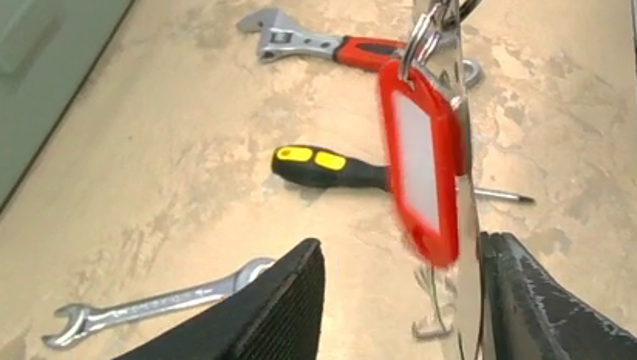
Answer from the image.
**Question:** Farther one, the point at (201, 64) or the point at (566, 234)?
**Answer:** I think the point at (201, 64).

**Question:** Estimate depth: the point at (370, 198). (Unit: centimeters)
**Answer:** Approximately 49.9 cm.

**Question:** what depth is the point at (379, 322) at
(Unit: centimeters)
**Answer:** It's about 43.7 cm away.

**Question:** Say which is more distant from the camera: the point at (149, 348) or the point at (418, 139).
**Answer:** The point at (418, 139) sits farther back.

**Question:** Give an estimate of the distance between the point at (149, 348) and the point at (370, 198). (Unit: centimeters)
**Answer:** About 41.4 cm.

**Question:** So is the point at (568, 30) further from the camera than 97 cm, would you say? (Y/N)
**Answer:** N

